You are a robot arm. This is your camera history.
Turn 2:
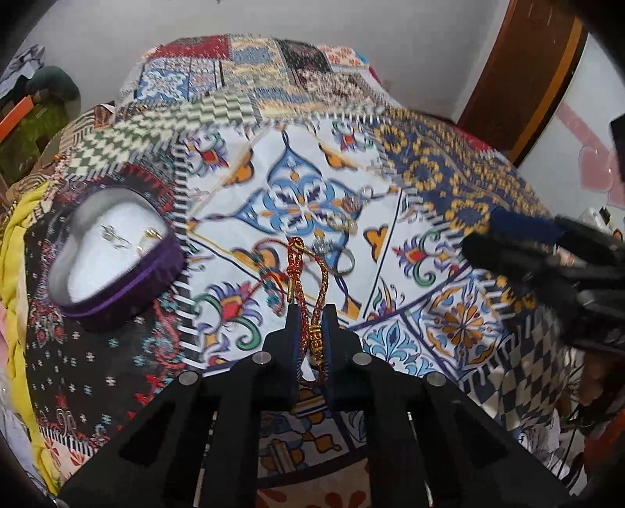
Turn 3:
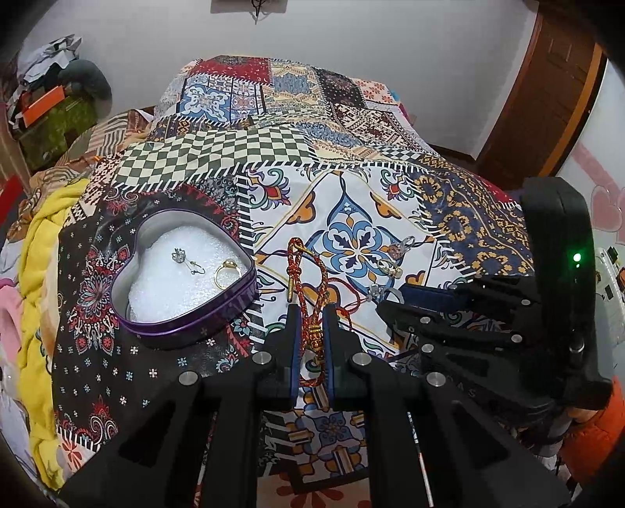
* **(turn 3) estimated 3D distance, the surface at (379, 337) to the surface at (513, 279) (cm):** 11.8
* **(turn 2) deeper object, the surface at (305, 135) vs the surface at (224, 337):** surface at (305, 135)
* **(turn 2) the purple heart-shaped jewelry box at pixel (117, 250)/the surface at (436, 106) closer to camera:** purple heart-shaped jewelry box at pixel (117, 250)
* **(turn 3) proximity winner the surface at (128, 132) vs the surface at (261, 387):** surface at (261, 387)
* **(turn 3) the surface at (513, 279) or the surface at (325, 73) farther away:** surface at (325, 73)
